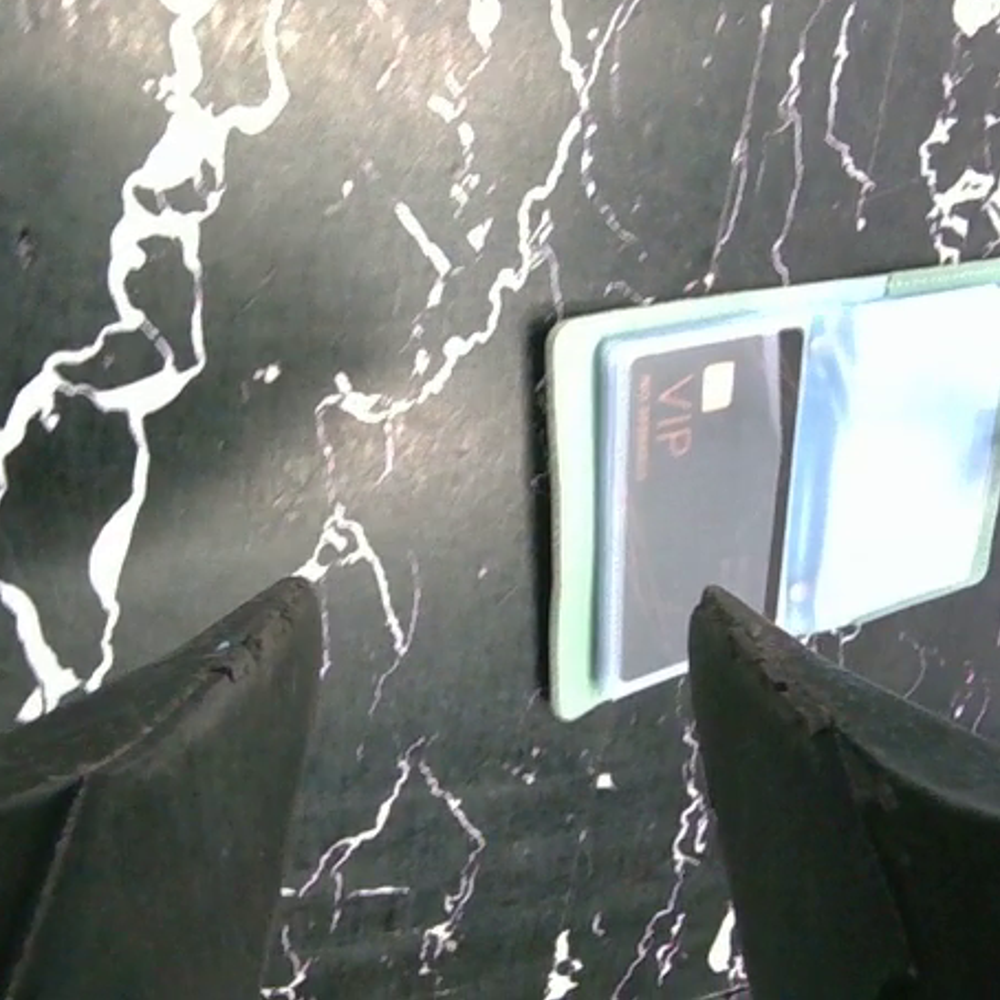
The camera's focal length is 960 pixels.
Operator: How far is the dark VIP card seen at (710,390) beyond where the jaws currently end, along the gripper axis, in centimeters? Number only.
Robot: 8.1
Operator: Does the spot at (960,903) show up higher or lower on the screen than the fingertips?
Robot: lower
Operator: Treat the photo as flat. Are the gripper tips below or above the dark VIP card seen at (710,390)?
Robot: below
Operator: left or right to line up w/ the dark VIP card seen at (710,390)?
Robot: right
